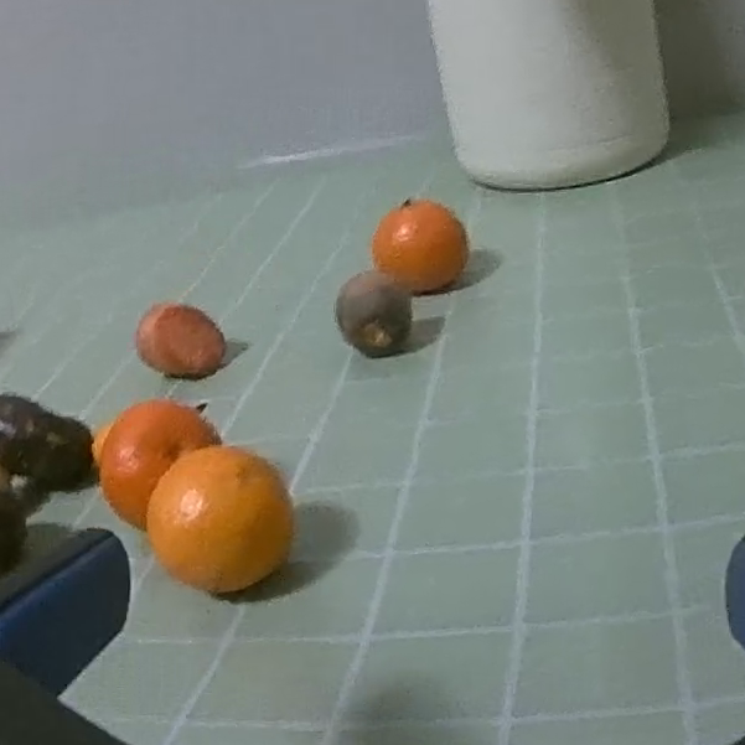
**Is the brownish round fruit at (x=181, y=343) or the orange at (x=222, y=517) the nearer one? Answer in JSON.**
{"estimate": "orange"}

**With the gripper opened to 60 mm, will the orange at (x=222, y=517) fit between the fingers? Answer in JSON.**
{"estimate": true}

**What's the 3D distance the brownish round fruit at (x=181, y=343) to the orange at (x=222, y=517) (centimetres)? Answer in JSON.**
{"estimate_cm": 15}

